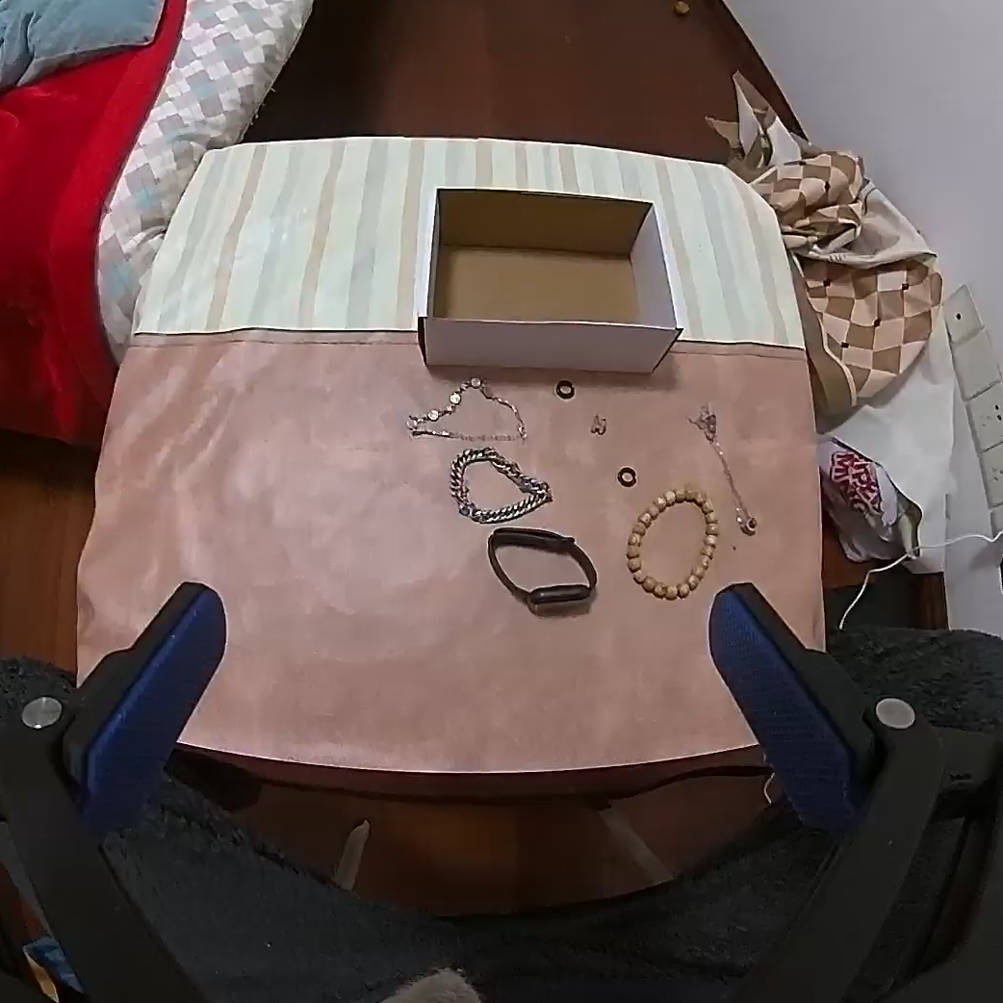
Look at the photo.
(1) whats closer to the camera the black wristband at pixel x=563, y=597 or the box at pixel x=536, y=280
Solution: The black wristband.
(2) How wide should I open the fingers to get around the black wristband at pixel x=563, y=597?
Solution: 0.07 m.
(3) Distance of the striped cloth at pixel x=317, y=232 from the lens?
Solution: 0.48 m.
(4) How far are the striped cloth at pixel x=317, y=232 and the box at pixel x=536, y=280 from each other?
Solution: 0.19 m.
